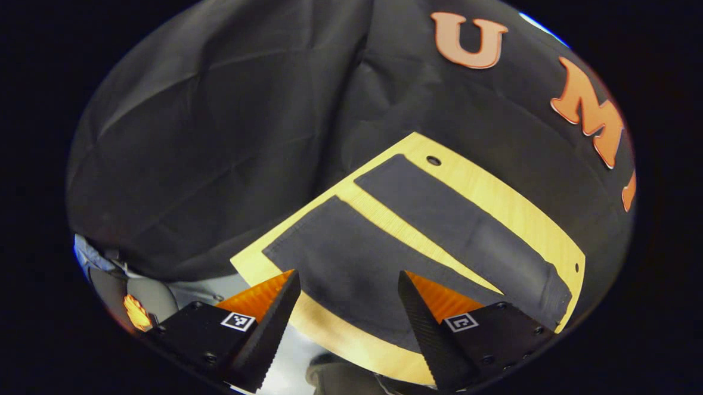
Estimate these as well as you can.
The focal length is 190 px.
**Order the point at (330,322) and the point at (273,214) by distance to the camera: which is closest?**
The point at (330,322) is nearer.

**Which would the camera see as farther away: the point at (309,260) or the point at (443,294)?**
That would be the point at (309,260).

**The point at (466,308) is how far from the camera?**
I'd say 7.6 centimeters.

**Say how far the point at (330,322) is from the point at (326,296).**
Just about 5.0 centimeters.

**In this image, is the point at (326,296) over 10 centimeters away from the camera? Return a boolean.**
True

